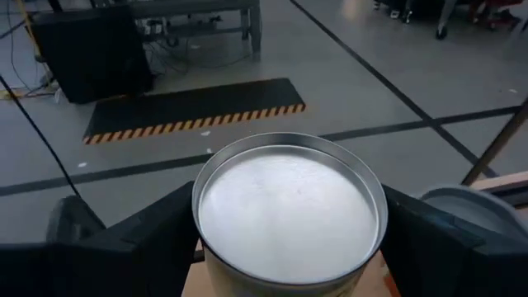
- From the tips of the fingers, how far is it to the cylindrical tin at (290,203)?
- Approximately 0.6 inches.
